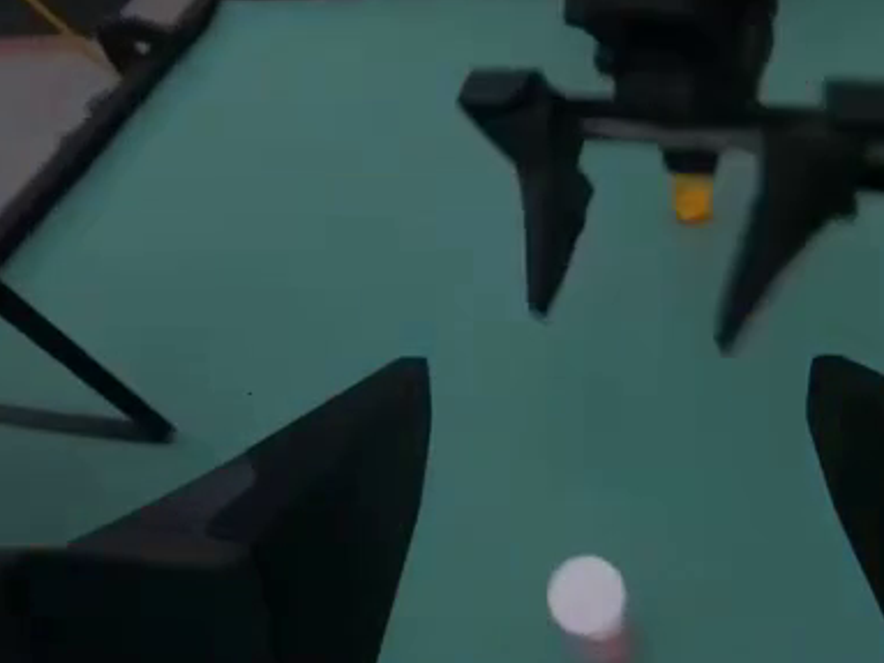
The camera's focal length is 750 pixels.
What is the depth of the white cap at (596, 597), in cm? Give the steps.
Real span ≈ 2.7 cm
Edges: (548, 597), (624, 597)
Span in the image = 624 - 548 = 76 px
Depth = focal length × real span / span in the image = 750 × 2.7 / 76 = 26.6 cm
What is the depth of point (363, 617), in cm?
8.1
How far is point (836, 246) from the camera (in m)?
0.41
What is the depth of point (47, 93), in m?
2.42
